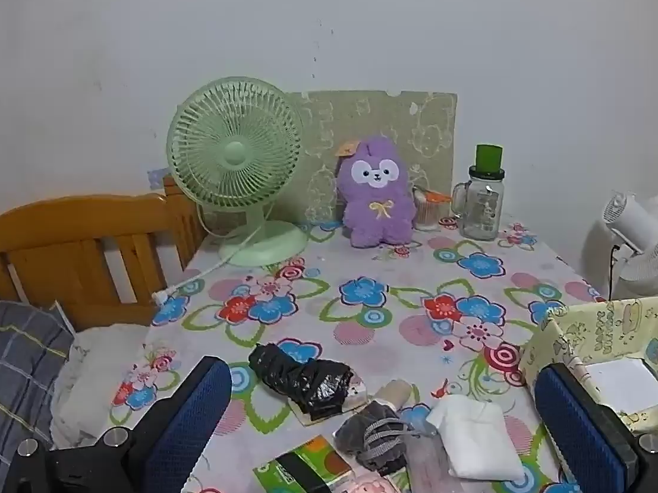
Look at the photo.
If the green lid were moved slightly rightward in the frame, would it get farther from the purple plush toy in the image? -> yes
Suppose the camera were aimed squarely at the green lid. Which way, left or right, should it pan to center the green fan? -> left
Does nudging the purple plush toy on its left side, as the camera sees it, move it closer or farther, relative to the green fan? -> farther
